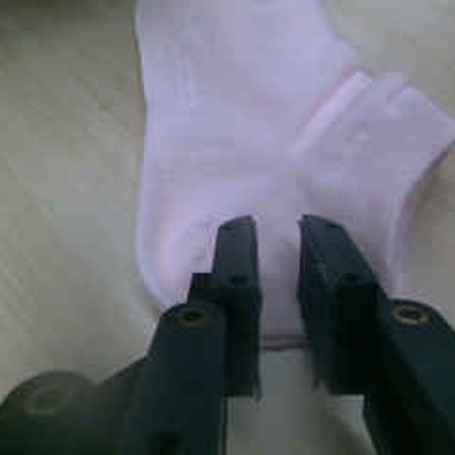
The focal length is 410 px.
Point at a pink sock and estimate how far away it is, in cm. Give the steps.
Position in the image: (285, 137)
Edges: (143, 173), (431, 173)
Size in pixels = 431 - 143 = 288 px
True size ≈ 8.1 cm
Depth = focal length · true size / size in pixels = 410 · 8.1 / 288 = 11.5 cm
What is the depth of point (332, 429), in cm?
9.6
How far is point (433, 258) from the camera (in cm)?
11.7
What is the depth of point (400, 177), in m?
0.095
